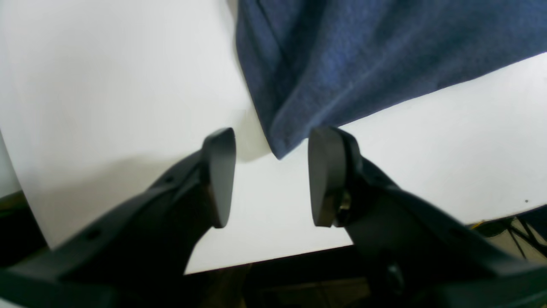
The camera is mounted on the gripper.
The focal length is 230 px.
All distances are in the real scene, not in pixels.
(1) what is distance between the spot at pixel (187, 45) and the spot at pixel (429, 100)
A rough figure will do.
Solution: 20 centimetres.
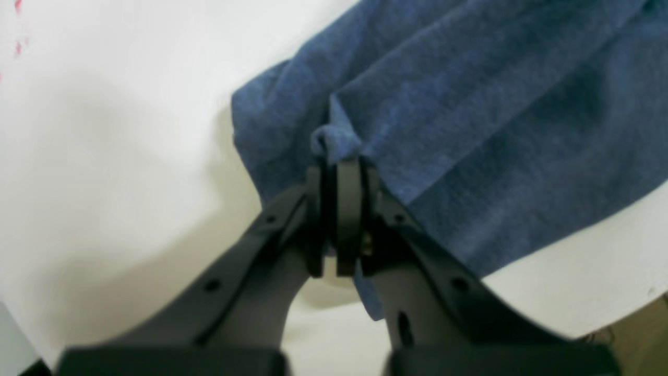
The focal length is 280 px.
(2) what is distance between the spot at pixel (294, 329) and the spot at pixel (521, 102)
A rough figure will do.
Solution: 20 centimetres.
